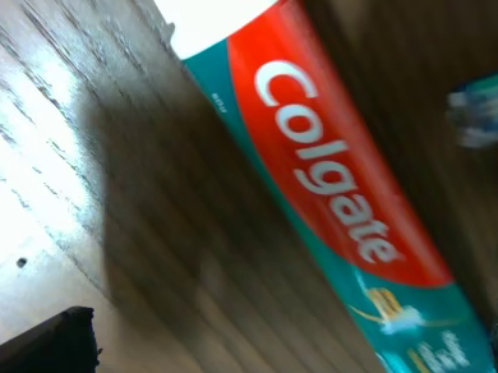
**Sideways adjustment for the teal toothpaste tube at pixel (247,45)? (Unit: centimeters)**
That's 0.6 cm left.

